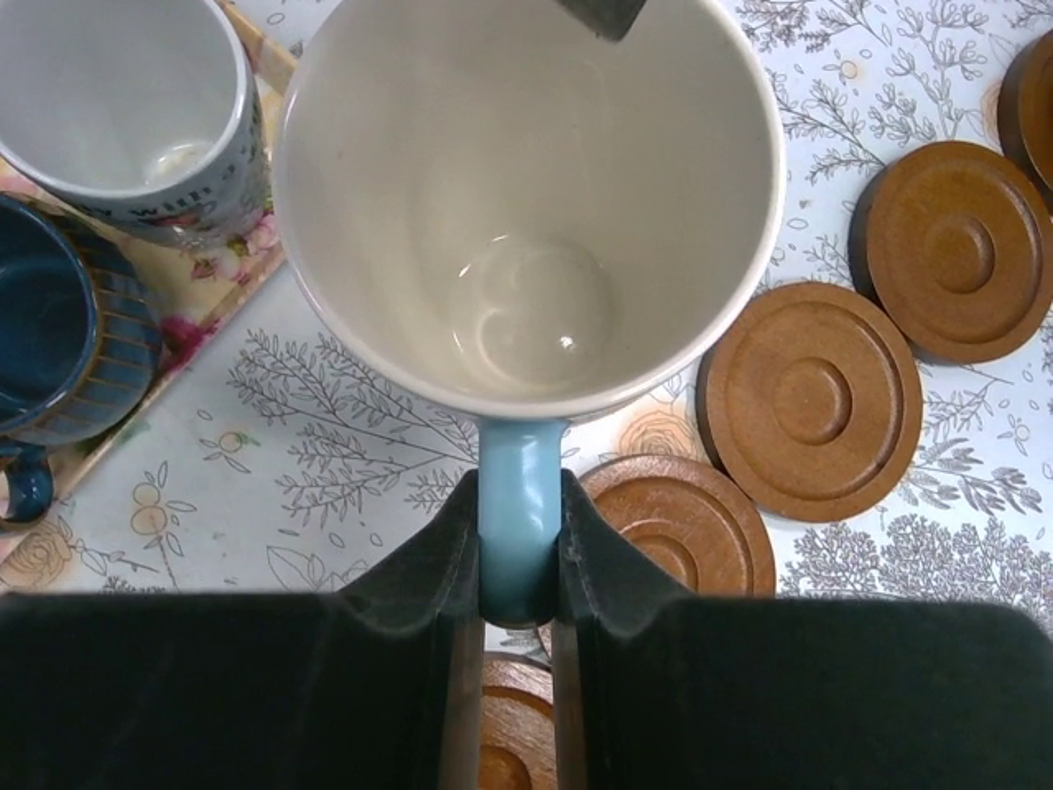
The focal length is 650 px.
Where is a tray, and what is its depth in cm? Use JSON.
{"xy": [199, 287], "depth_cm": 25.3}
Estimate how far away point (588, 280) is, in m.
0.161
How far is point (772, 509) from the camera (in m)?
0.283
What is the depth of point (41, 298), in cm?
23.6
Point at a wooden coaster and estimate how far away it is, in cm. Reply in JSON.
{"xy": [810, 387], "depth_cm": 29.7}
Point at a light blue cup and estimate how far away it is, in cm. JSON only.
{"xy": [528, 206], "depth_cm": 15.5}
